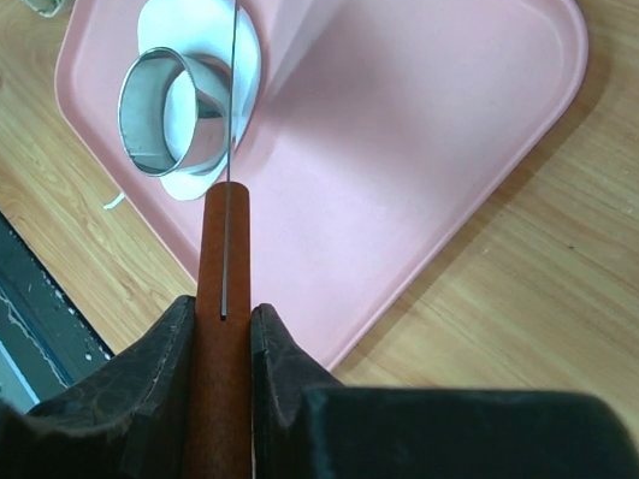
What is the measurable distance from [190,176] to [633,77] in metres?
0.224

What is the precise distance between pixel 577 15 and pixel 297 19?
0.130 meters

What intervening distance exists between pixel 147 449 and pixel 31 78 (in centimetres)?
45.4

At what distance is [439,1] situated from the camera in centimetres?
23.2

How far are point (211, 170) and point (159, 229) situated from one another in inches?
2.47

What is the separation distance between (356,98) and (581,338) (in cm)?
14.2

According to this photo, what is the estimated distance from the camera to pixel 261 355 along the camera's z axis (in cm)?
10.0

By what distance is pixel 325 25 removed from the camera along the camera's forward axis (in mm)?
262

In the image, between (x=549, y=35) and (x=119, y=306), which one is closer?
(x=549, y=35)

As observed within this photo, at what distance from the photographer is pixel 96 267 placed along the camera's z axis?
0.392m

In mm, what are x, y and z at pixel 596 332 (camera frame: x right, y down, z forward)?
(106, 36, 215)

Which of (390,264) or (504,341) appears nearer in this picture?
(504,341)

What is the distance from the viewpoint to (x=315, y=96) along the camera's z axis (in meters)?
0.268

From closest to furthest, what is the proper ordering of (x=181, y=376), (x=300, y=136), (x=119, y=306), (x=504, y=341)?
(x=181, y=376)
(x=504, y=341)
(x=300, y=136)
(x=119, y=306)

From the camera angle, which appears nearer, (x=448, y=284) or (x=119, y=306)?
(x=448, y=284)

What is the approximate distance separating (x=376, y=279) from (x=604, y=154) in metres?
0.107

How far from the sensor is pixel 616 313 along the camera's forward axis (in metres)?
0.211

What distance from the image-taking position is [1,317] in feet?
1.601

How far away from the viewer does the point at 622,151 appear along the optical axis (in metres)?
0.205

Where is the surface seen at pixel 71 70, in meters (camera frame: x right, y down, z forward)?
(-0.192, -0.131, 0.378)

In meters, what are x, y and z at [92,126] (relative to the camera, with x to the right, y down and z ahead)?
(-0.173, -0.086, 0.374)

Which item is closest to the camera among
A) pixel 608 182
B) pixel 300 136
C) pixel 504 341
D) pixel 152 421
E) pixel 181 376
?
pixel 152 421

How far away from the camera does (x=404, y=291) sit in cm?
25.6
